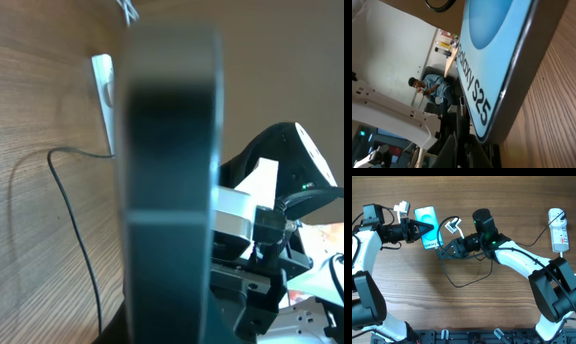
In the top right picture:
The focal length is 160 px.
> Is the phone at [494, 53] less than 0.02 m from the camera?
No.
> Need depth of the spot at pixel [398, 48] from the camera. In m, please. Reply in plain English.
Maybe 2.38 m.
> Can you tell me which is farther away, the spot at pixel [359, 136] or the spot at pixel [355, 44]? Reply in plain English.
The spot at pixel [359, 136] is further away.
